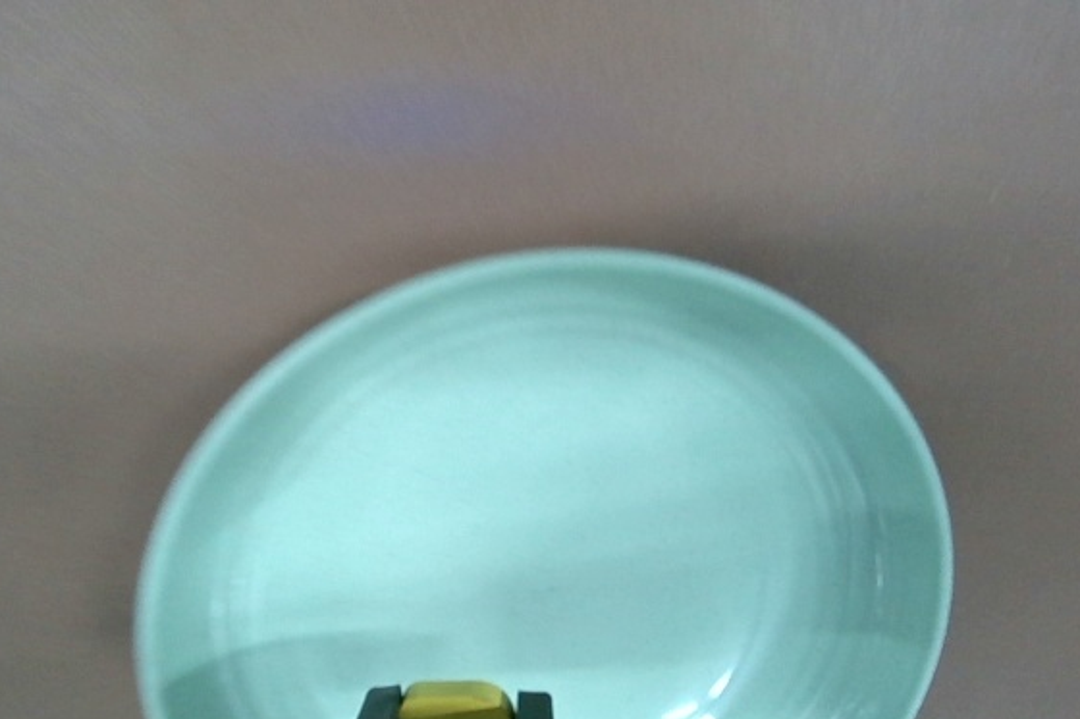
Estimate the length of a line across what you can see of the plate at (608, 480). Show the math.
Actual span: about 18.6 cm
Edges: (161, 512), (950, 566)
Span in the image = sqrt((950 - 161)^2 + (566 - 512)^2) = 791 px
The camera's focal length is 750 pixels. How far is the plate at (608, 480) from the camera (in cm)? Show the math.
Depth = focal length * actual span / span in the image = 750 * 18.6 / 791 = 17.6 cm
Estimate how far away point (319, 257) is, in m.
0.168
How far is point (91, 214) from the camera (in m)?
0.160
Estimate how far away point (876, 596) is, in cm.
19.8
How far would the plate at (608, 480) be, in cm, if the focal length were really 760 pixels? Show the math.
Depth = focal length * actual span / span in the image = 760 * 18.6 / 791 = 17.9 cm
